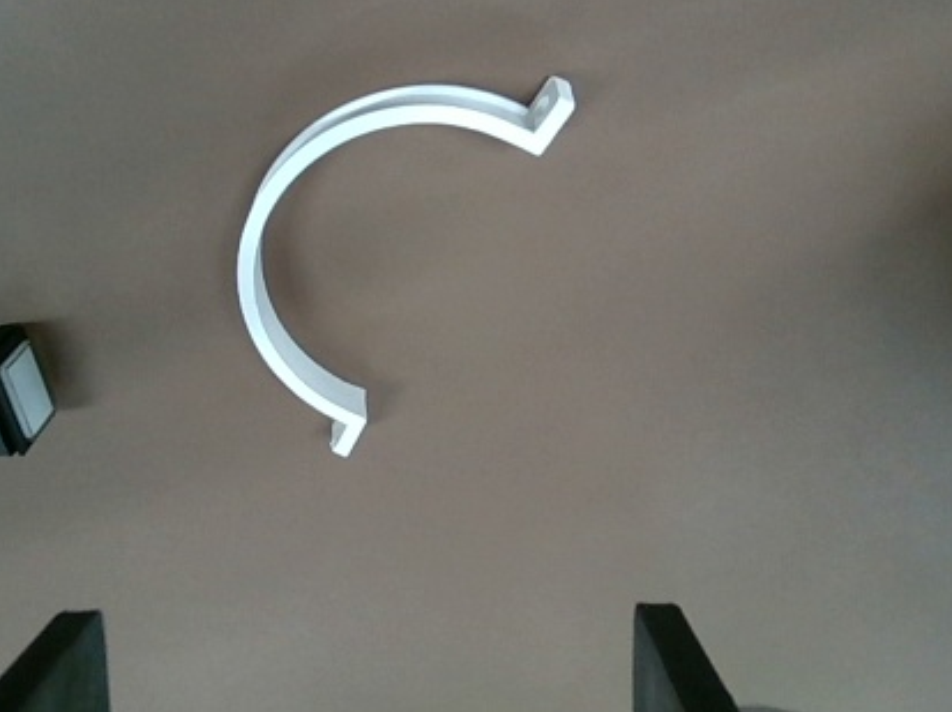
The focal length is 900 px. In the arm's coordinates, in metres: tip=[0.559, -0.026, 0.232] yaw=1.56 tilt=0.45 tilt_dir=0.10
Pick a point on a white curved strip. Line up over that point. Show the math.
White curved strip: pixel (448, 104)
Going straight down, the gripper lands at: (372, 147)
Error right in the image ≈ 0.031 m
Error up in the image ≈ 0.021 m
Image right, in the arm's axes = (cos(yaw), sin(yaw)) = (cos(1.56), sin(1.56)) = (0.011, 1.000)
Image up, in the arm's axes = (-sin(yaw), cos(yaw)) = (-1.000, 0.011)
Move = error right × image right + error up × image up = 0.031 × (0.011, 1.000) + 0.021 × (-1.000, 0.011) = (-0.021, 0.031) m
Goal = tip + move = (0.559, -0.026) + (-0.021, 0.031) = (0.538, 0.005) m
Length of the move = √((-0.021)² + 0.031²) = 0.037 m
Lined up already (within 0.02 m)? 0.037 ≥ 0.02, so no
